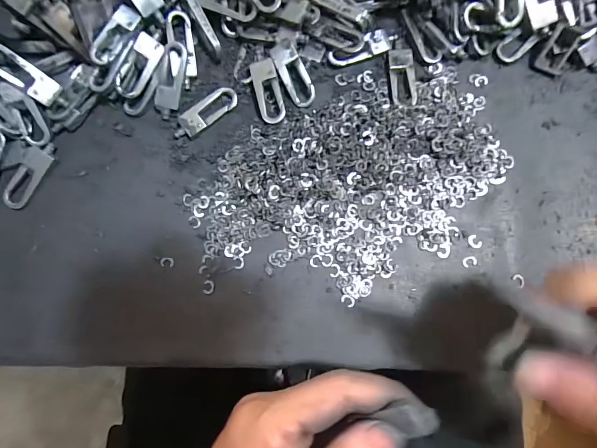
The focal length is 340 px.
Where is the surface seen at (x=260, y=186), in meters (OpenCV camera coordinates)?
(-0.022, -0.022, 0.196)

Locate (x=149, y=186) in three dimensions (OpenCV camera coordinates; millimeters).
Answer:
(-90, -23, 207)

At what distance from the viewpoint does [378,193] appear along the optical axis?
0.669 ft

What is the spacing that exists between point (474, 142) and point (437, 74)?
0.05 m

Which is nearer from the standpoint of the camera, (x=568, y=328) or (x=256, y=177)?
(x=568, y=328)

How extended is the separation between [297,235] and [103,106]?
0.15 m

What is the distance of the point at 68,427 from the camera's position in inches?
36.76

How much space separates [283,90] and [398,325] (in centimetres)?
15.6

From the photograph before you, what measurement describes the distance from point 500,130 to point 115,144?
9.37 inches

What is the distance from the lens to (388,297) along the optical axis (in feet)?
0.65

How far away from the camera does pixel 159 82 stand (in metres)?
0.21

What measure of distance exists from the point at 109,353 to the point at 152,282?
47 mm

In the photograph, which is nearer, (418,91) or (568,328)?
(568,328)

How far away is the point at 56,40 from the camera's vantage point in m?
0.20

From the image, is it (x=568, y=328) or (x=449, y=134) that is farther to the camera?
(x=449, y=134)

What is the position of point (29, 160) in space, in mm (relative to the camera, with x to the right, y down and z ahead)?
(-161, -38, 205)

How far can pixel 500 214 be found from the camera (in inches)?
7.94

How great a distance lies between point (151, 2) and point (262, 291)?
177 mm

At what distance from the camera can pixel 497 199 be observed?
0.664 feet

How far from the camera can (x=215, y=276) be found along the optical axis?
7.88 inches

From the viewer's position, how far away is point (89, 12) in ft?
0.65
